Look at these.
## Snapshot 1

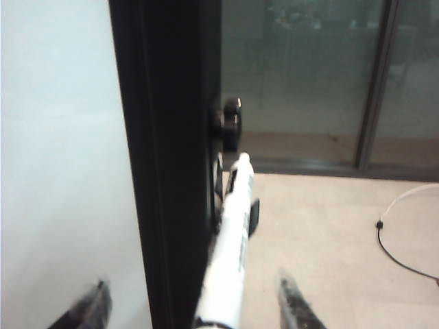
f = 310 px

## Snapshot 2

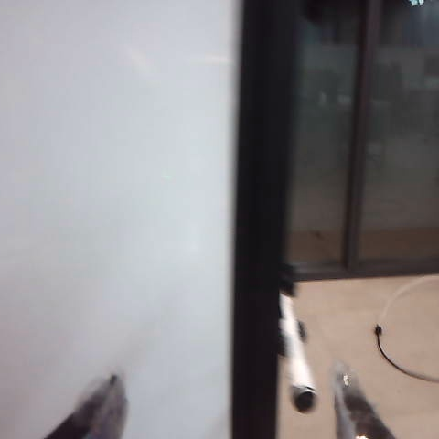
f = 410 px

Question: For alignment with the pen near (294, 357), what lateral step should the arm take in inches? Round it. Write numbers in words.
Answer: One inch to the right

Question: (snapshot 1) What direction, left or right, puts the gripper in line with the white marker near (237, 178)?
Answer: Right

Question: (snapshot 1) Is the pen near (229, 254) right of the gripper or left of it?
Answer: Right

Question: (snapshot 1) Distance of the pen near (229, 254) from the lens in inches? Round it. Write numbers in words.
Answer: Five inches

